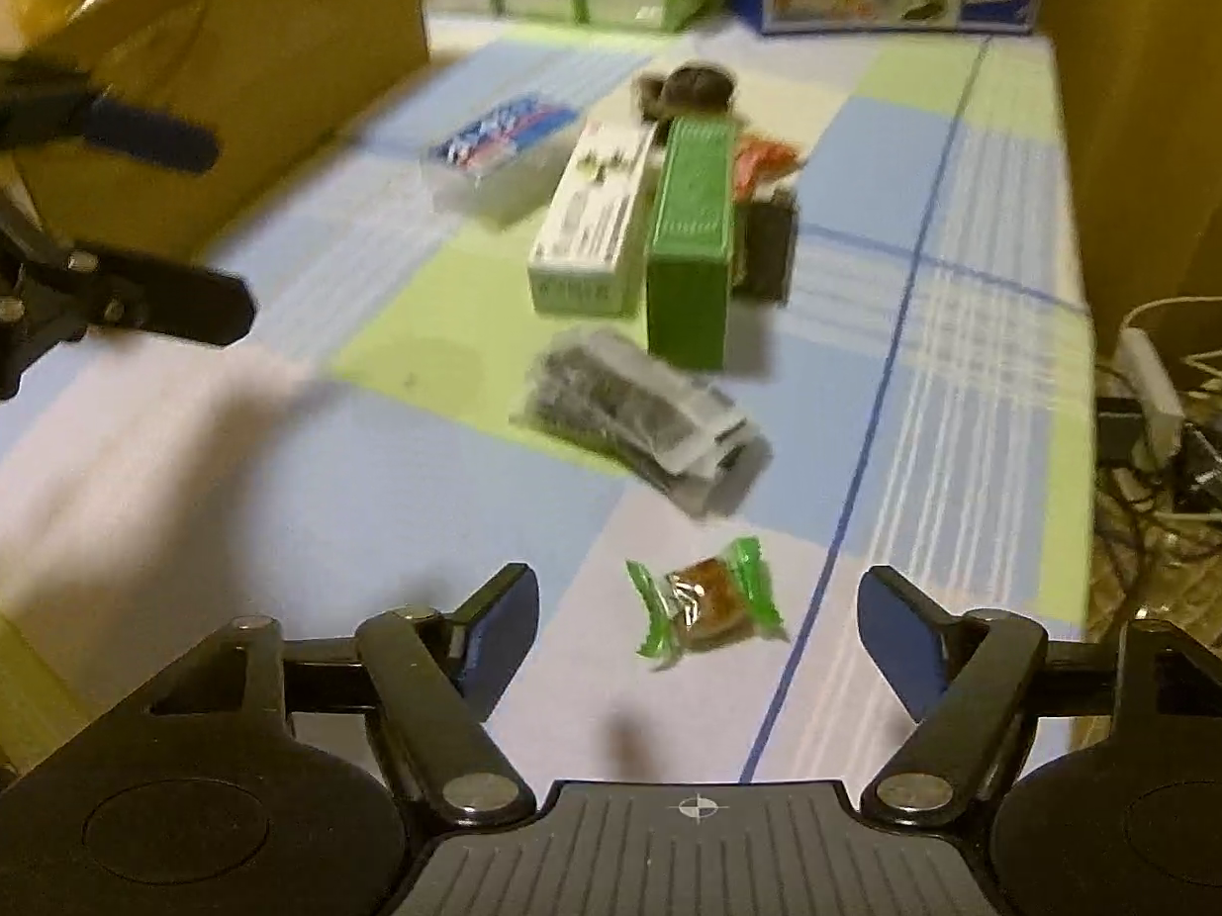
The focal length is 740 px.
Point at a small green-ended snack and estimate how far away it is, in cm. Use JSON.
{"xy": [706, 603], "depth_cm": 22.0}
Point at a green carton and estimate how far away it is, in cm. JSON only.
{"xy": [685, 277], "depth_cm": 27.3}
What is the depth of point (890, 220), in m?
0.383
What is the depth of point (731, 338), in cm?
32.1
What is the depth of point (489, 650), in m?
0.103
